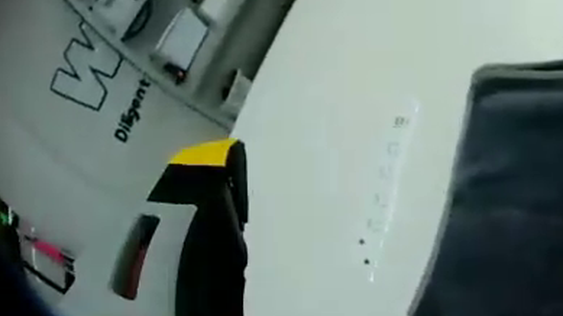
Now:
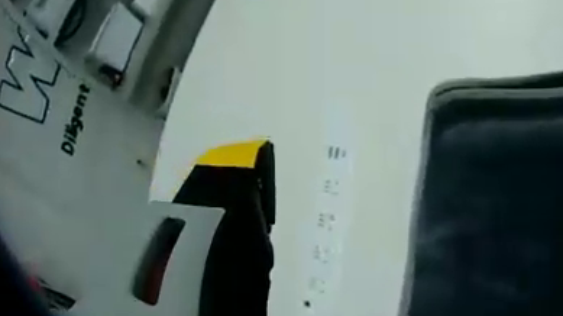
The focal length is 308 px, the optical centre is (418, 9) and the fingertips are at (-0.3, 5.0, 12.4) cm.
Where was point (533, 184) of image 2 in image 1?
[540, 140]
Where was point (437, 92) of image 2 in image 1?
[479, 70]
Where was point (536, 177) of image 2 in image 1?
[542, 135]
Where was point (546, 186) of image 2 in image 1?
[549, 142]
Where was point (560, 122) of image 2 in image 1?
[561, 96]
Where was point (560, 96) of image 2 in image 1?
out of view
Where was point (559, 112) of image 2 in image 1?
[561, 88]
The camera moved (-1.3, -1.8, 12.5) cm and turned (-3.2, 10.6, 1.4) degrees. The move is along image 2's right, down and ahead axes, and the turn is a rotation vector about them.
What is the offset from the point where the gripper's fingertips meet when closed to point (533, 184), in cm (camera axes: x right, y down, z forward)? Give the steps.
Match in image 1: (540, 140)
Lens distortion: too large to triangulate
Depth by eye ≈ 21.1 cm
Right of the camera ≈ 9.4 cm
Down from the camera ≈ 14.4 cm
From the fingertips = (right, down, depth) - fingertips = (9.4, 14.4, 21.1) - (-0.3, 5.0, 12.4) = (9.7, 9.4, 8.7) cm
Would the fingertips close on that exact spot? no
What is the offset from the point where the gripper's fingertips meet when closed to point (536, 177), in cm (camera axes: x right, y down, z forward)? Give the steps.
Match in image 1: (542, 135)
Lens distortion: too large to triangulate
Depth by eye ≈ 21.4 cm
Right of the camera ≈ 9.7 cm
Down from the camera ≈ 13.9 cm
From the fingertips = (right, down, depth) - fingertips = (9.7, 13.9, 21.4) - (-0.3, 5.0, 12.4) = (10.0, 8.9, 9.0) cm
Would the fingertips close on that exact spot? no
